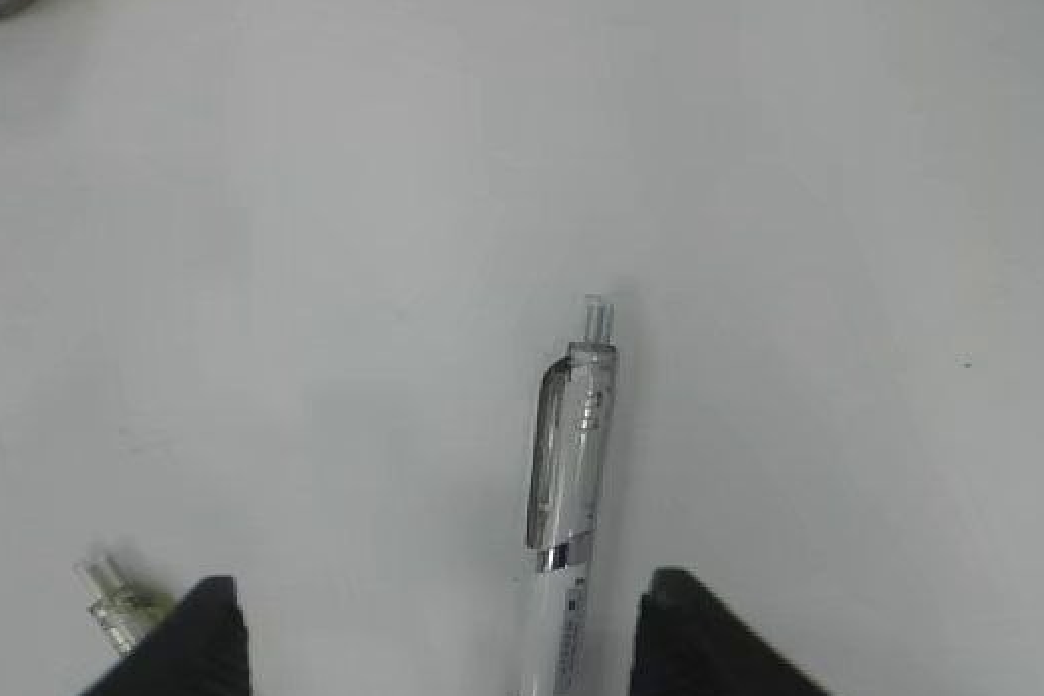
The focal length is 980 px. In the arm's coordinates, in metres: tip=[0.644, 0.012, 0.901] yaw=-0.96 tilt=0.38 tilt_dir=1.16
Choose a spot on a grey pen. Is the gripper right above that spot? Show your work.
Grey pen: pixel (576, 393)
Spot straight below the gripper: (522, 456)
Gap right in the image ~ 0.012 m
Gap up in the image ~ 0.015 m
Image right, in the arm's axes = (cos(yaw), sin(yaw)) = (cos(-0.96), sin(-0.96)) = (0.574, -0.819)
Image up, in the arm's axes = (-sin(yaw), cos(yaw)) = (0.819, 0.574)
Move = gap right * image right + gap up * image up = 0.012 * (0.574, -0.819) + 0.015 * (0.819, 0.574) = (0.019, -0.001) m
Goal = tip + move = (0.644, 0.012) + (0.019, -0.001) = (0.663, 0.011) m
Distance to move = sqrt(0.019**2 + (-0.001)**2) = 0.019 m
Lined up (within 0.02 m)? 0.019 < 0.02, so yes
